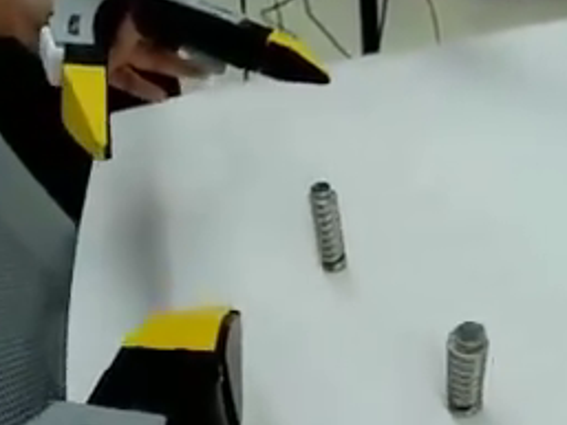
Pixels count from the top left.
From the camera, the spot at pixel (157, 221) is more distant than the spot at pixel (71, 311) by 72 mm.
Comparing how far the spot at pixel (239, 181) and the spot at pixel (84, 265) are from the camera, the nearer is the spot at pixel (84, 265).
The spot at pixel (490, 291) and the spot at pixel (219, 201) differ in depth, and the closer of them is the spot at pixel (490, 291).
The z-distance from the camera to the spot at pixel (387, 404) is 200 mm.
